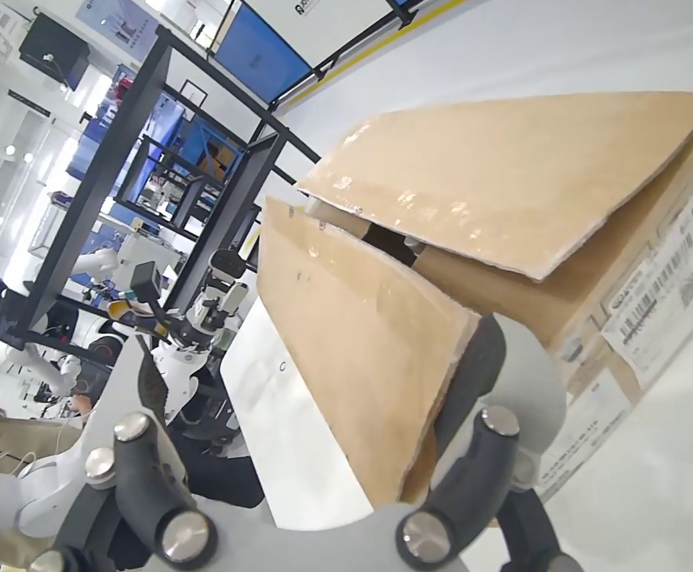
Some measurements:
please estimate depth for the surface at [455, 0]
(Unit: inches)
It's 85.2 in away.
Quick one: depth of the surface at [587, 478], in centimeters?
The depth is 23.1 cm.
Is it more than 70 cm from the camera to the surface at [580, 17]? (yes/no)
yes
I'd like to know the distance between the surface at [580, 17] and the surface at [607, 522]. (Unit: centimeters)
The distance is about 185.0 cm.
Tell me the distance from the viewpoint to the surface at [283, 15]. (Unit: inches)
Estimated at 117.8 in.
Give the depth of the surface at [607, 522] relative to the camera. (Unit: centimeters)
The surface at [607, 522] sits about 21.2 cm away.
